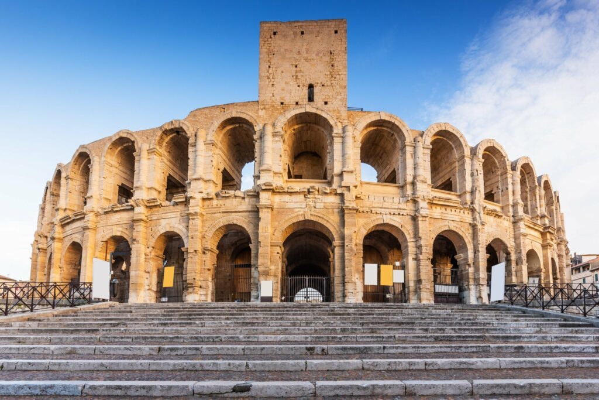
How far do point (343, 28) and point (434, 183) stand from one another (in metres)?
10.1

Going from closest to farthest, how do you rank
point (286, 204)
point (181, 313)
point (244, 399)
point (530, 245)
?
point (244, 399) < point (181, 313) < point (286, 204) < point (530, 245)

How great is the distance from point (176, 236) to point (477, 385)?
62.2ft

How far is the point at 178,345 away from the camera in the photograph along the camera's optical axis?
26.8 ft

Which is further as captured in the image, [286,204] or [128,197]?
[128,197]

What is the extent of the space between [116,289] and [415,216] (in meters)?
15.0

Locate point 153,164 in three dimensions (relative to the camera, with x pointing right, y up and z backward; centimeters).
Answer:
(-722, 177, -2167)

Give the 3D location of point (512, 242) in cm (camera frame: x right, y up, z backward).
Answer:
(1095, -216, -2248)

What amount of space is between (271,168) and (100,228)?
950cm

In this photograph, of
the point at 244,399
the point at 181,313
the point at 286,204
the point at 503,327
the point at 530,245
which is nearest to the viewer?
the point at 244,399

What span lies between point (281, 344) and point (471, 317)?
20.8ft

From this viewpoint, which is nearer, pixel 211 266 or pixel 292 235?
pixel 211 266

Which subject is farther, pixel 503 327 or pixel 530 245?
pixel 530 245

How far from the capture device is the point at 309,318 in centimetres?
1167

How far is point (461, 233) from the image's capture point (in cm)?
2069

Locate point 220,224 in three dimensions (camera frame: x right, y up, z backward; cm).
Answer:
(-360, -109, -1989)

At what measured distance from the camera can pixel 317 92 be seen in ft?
72.3

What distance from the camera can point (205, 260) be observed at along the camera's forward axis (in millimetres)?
19625

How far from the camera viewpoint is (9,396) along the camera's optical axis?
18.6ft

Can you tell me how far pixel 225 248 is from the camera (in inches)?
933

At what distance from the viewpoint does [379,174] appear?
2614 cm

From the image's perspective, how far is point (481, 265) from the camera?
66.8 feet

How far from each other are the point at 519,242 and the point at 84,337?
20.4 metres
